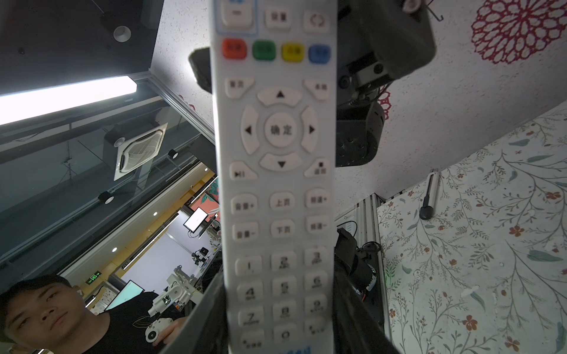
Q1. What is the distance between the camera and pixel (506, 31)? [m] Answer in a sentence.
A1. It's roughly 0.438 m from the lens.

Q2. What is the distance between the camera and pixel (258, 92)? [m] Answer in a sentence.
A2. It's roughly 0.071 m from the lens.

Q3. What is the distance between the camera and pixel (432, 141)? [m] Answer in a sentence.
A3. It's roughly 0.586 m from the lens.

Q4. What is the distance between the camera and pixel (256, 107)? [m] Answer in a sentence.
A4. It's roughly 0.072 m from the lens.

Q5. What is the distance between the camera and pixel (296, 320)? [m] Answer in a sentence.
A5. It's roughly 0.083 m from the lens.

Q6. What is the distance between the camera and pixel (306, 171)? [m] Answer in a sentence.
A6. It's roughly 0.078 m from the lens.

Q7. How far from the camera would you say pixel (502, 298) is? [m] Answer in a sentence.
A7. Pixel (502, 298) sits about 0.292 m away.

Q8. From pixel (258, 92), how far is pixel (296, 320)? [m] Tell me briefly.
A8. Around 0.087 m.

